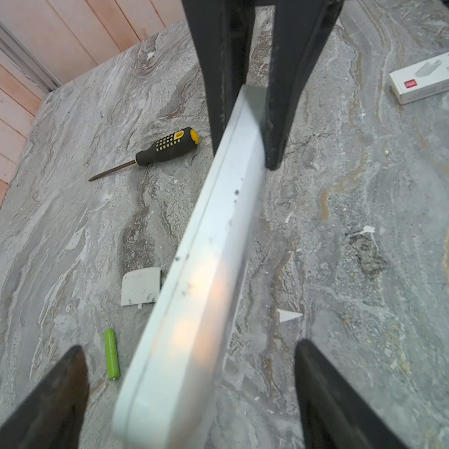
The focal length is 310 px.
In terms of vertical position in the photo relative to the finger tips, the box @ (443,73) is further up.
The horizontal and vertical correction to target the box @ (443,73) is 23.3 cm right and 4.7 cm up.
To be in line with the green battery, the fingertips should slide 7.8 cm left.
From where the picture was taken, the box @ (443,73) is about 27.6 cm away.
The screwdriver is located 30.7 cm from the end effector's fingertips.
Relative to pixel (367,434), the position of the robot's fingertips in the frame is higher.
